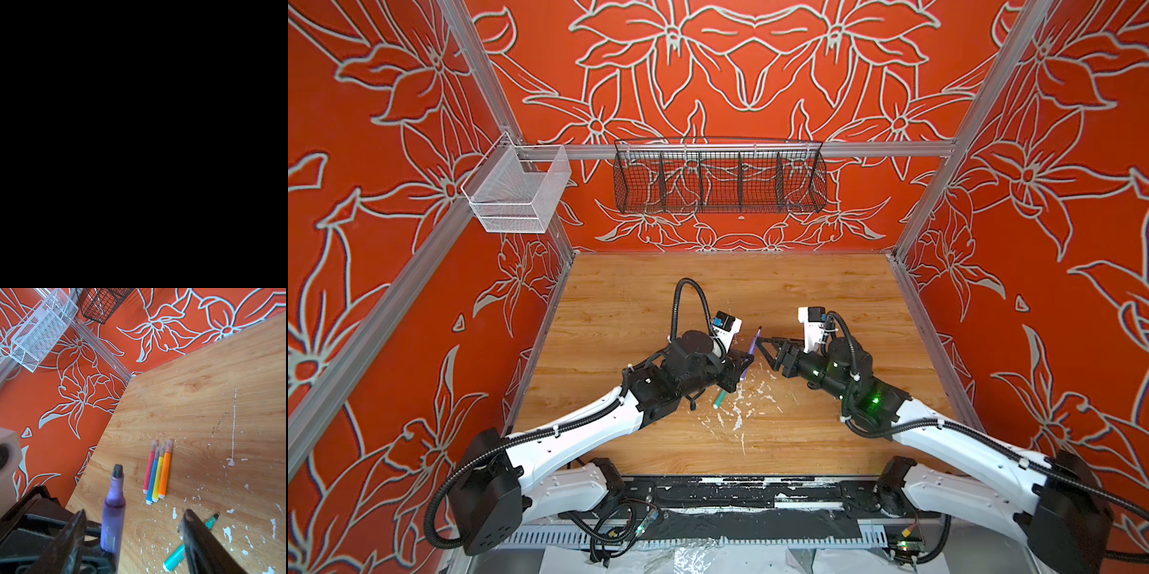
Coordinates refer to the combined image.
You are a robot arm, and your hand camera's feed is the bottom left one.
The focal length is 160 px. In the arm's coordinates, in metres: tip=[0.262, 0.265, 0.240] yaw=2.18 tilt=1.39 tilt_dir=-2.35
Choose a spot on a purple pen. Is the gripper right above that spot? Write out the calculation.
Purple pen: at (112, 511)
Spot straight below the gripper: (257, 571)
Gap right in the image ≈ -0.011 m
Gap up in the image ≈ 0.005 m
Image right, in the arm's axes = (cos(yaw), sin(yaw)) = (cos(2.18), sin(2.18)) = (-0.572, 0.820)
Image up, in the arm's axes = (-sin(yaw), cos(yaw)) = (-0.820, -0.572)
Move = gap right × image right + gap up × image up = -0.011 × (-0.572, 0.820) + 0.005 × (-0.820, -0.572) = (0.002, -0.012) m
Target = tip + move = (0.262, 0.265) + (0.002, -0.012) = (0.264, 0.253) m
Distance to move = √(0.002² + (-0.012)²) = 0.012 m
Lined up (within 0.02 m)? 0.012 < 0.02, so yes
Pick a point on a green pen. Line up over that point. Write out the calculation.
Green pen: at (174, 556)
Spot straight below the gripper: (257, 571)
Gap right in the image ≈ -0.108 m
Gap up in the image ≈ 0.028 m
Image right, in the arm's axes = (cos(yaw), sin(yaw)) = (cos(2.18), sin(2.18)) = (-0.572, 0.820)
Image up, in the arm's axes = (-sin(yaw), cos(yaw)) = (-0.820, -0.572)
Move = gap right × image right + gap up × image up = -0.108 × (-0.572, 0.820) + 0.028 × (-0.820, -0.572) = (0.039, -0.105) m
Target = tip + move = (0.262, 0.265) + (0.039, -0.105) = (0.301, 0.160) m
Distance to move = √(0.039² + (-0.105)²) = 0.112 m
Lined up already (within 0.02 m)? 0.112 ≥ 0.02, so no
